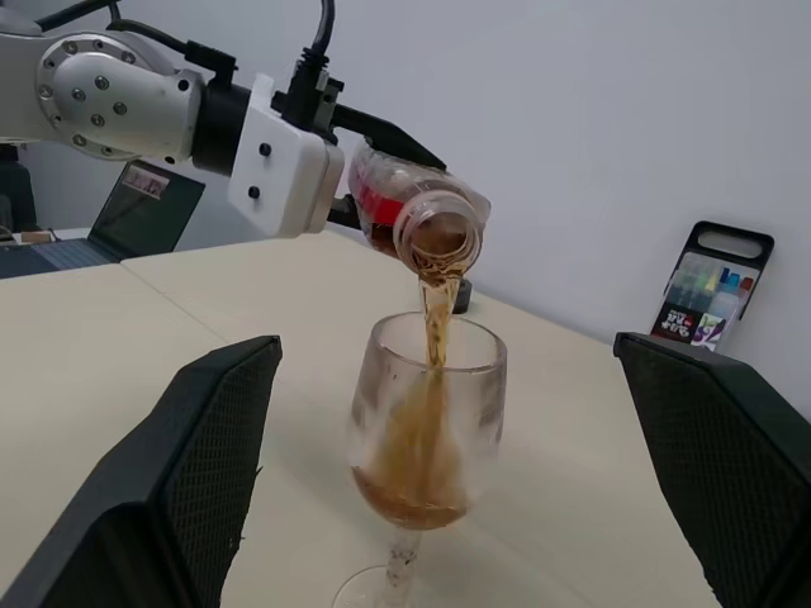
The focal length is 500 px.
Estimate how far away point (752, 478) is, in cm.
6.4
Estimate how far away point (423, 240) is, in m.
0.200
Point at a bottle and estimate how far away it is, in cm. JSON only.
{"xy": [423, 215], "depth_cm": 19.8}
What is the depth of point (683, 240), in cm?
56.7
